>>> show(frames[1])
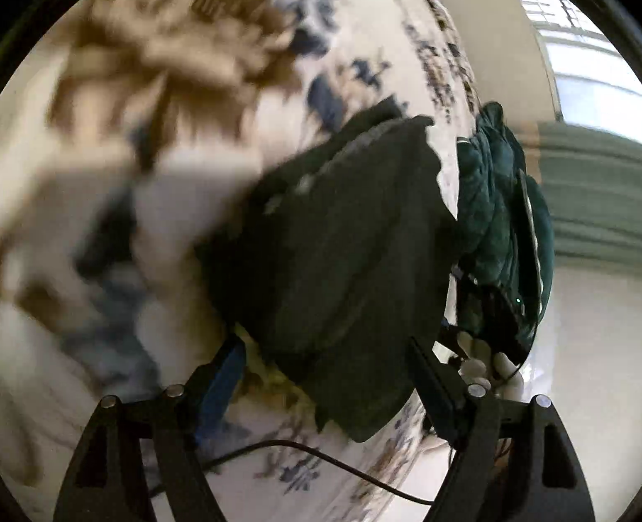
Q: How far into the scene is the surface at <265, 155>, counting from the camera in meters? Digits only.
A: 0.116
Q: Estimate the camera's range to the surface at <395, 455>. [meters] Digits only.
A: 0.398
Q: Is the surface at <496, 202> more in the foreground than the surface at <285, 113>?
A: no
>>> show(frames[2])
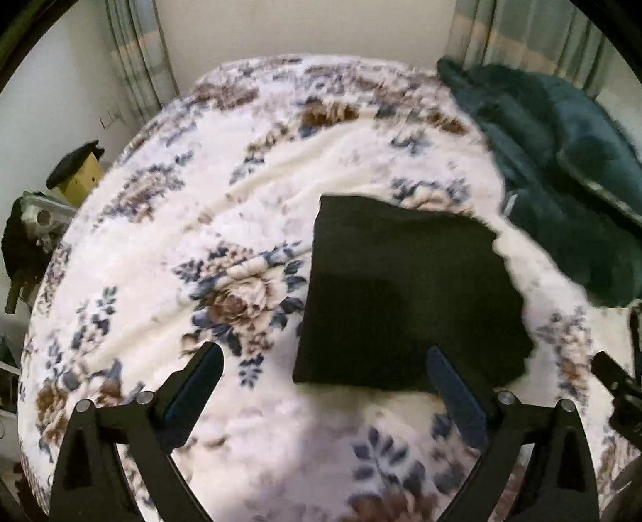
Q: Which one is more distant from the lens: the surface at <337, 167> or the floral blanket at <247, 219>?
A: surface at <337, 167>
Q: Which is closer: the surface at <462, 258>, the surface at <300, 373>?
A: surface at <300, 373>
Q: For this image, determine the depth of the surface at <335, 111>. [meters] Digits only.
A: 0.510
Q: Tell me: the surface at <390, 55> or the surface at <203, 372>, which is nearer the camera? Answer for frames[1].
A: surface at <203, 372>
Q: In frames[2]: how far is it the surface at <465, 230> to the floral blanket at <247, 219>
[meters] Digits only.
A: 0.343
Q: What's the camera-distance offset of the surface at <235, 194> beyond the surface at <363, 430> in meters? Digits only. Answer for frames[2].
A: 0.151
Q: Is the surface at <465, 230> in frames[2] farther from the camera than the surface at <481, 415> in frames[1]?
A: yes
